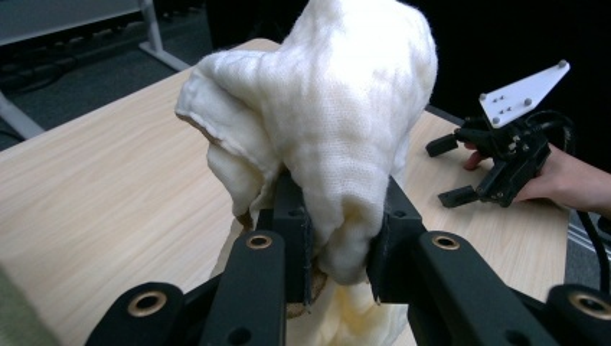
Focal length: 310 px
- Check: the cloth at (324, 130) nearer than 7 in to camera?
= yes
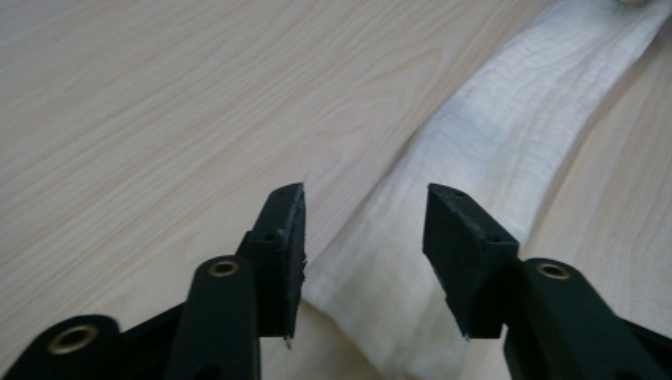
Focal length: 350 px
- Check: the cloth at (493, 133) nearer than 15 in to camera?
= yes
